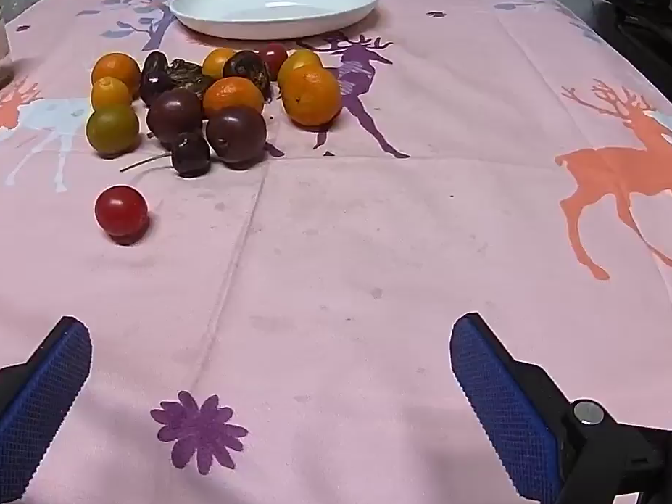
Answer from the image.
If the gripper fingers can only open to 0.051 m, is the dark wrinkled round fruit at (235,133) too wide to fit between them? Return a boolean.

False

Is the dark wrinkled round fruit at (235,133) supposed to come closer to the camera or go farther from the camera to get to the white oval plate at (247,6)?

farther

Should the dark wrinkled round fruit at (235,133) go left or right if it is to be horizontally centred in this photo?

right

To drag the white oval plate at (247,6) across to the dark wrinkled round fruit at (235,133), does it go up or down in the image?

down

